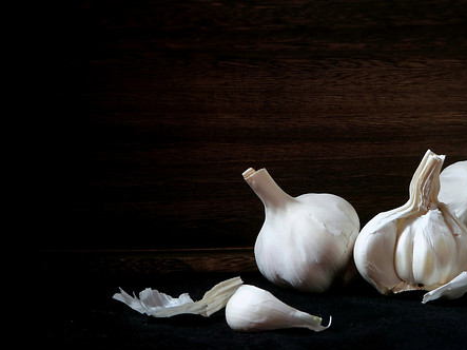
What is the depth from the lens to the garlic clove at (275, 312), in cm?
20.8
